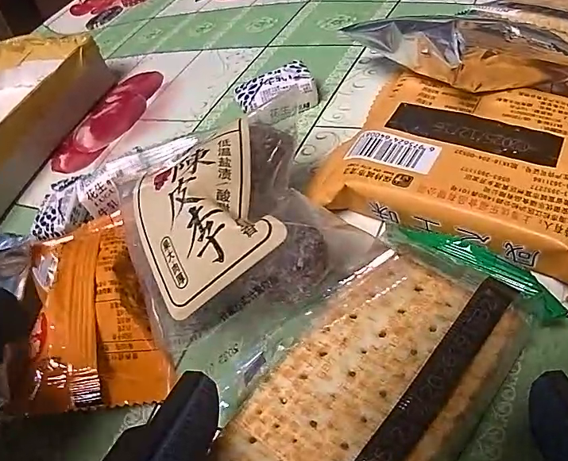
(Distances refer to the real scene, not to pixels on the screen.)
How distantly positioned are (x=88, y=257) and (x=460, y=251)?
12.0 centimetres

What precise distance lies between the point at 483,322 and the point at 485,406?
0.02 m

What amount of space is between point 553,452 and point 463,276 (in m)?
0.05

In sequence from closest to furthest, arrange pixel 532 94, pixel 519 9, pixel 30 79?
pixel 532 94 → pixel 519 9 → pixel 30 79

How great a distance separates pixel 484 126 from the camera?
0.487 feet

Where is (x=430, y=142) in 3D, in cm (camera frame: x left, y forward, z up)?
(-4.6, 15.0, 2.9)

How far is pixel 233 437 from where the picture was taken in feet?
0.35

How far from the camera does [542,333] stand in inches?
4.66

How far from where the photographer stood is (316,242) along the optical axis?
0.418ft

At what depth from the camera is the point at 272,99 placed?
0.670ft

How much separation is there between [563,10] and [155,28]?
28.5 cm

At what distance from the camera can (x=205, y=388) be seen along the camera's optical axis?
0.10 metres

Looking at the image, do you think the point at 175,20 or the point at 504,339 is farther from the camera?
the point at 175,20

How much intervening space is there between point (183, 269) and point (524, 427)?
9.8cm

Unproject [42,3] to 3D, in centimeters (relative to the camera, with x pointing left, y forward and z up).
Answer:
(89.9, 146.9, 80.1)

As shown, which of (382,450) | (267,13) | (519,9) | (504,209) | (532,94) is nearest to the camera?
(382,450)

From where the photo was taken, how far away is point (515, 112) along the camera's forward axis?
15.0 cm

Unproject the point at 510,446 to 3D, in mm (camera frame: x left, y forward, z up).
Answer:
(-54, 102, -54)

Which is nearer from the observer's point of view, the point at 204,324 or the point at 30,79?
the point at 204,324

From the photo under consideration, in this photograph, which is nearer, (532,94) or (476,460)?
(476,460)

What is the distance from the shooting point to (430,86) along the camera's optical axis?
0.17m

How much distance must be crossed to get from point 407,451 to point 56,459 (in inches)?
4.49

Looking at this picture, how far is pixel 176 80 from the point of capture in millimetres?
271
